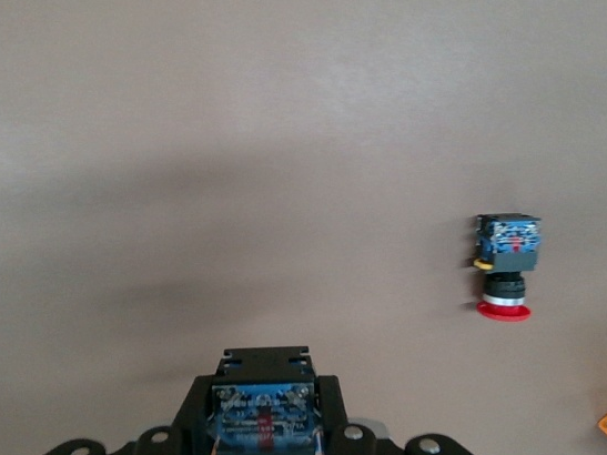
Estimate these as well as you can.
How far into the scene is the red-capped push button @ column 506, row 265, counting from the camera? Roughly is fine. I'd say 12 inches.
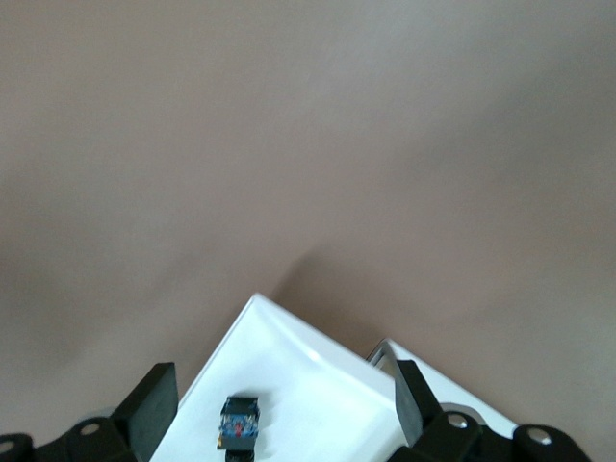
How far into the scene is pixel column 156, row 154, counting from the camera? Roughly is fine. I'd say 16 inches.
